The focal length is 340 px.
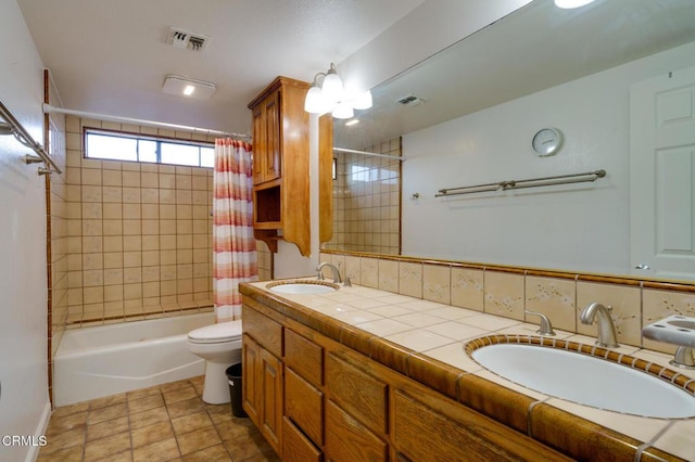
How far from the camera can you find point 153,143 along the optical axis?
11.2 feet

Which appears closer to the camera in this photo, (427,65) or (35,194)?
(427,65)

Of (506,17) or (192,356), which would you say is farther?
(192,356)

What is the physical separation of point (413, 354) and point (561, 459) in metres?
0.36

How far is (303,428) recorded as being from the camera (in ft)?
4.36

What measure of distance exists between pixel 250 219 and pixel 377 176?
1.42 metres

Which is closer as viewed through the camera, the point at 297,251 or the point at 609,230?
the point at 609,230

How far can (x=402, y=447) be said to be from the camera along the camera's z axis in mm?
874

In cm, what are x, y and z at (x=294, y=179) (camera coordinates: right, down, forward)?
(-36, -35, 228)

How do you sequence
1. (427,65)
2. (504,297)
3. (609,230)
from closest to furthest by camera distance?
1. (609,230)
2. (504,297)
3. (427,65)

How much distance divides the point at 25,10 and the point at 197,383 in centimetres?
248

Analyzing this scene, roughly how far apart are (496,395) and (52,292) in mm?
2691

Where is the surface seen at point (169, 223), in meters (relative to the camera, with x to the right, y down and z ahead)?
(-1.84, -0.07, 3.48)

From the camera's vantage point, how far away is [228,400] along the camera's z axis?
2.31 meters

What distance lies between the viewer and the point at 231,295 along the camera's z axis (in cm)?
270

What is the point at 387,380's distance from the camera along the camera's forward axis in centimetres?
93

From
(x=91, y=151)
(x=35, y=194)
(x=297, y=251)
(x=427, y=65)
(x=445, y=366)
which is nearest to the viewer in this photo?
(x=445, y=366)

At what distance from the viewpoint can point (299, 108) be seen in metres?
2.34

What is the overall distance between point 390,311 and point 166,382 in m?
2.23

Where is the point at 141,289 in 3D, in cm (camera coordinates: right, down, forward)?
(-206, 58, 336)

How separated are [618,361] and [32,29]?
109 inches

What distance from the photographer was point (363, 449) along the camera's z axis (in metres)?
1.01

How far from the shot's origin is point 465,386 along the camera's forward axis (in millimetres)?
708
